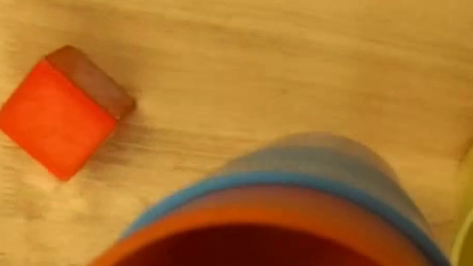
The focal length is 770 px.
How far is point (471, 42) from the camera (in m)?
0.30
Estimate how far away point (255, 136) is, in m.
0.32
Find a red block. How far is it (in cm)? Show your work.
Pixel: (60, 114)
Edges: (27, 151), (100, 69)
Span in the image = √((100 − 27)² + (151 − 69)²) = 110 px
True span ≈ 4.4 cm
Distance = focal length × true span / span in the image = 770 × 4.4 / 110 = 30.8 cm
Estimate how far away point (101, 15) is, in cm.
30.9
